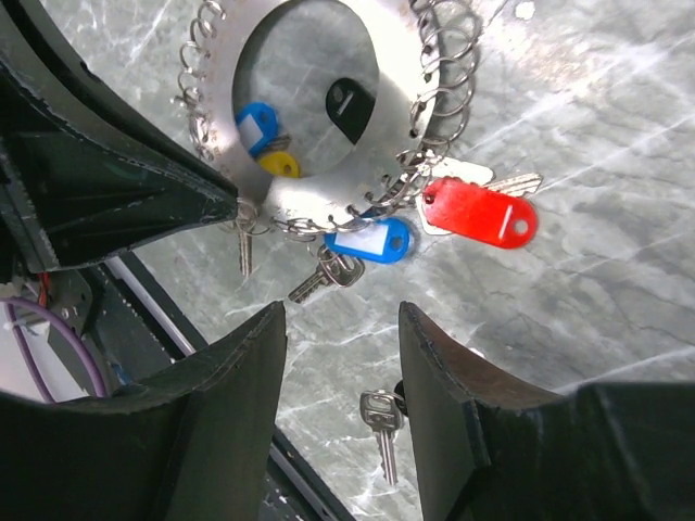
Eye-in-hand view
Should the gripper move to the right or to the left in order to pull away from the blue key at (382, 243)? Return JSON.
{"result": "left"}

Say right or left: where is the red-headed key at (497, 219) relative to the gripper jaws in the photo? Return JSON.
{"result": "right"}

